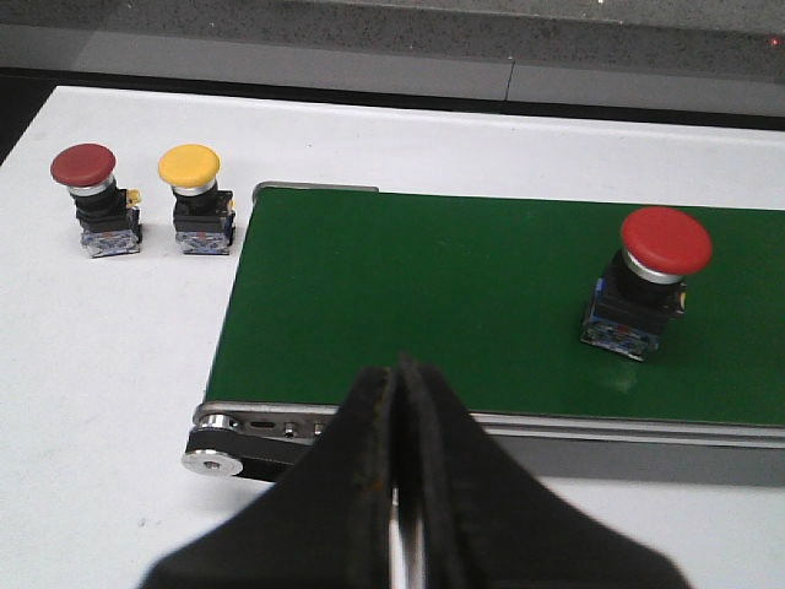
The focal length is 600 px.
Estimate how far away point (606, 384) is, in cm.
30.1
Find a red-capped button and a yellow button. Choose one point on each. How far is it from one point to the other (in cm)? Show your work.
Red-capped button: at (666, 239), depth ≈ 27.3 cm
Yellow button: at (187, 166), depth ≈ 38.2 cm
Difference in the image plane ≈ 25.9 cm
Depth difference = 38.2 - 27.3 = 10.9 cm
Straight-line distance = √(difference in the image plane² + depth difference²) = √(25.9² + 10.9²) = 28.1 cm
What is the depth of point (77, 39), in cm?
52.7
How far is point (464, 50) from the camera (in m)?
0.508
